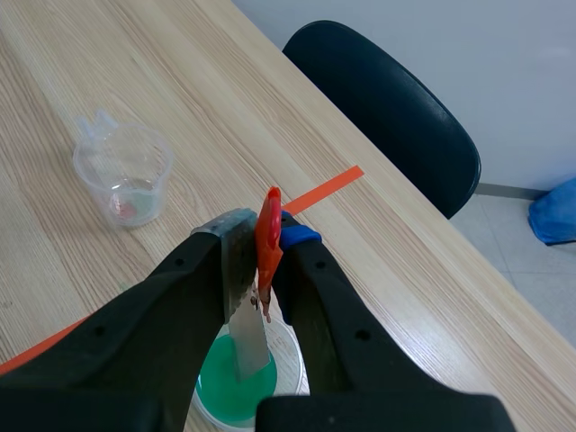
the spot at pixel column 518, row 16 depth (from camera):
93.2 cm
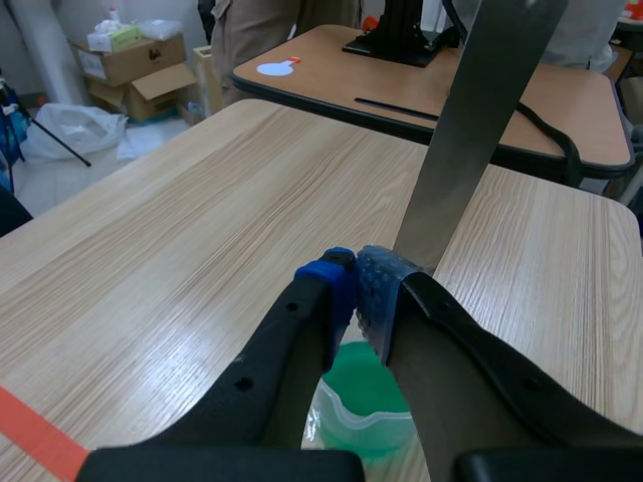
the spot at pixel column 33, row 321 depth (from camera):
33.2 cm
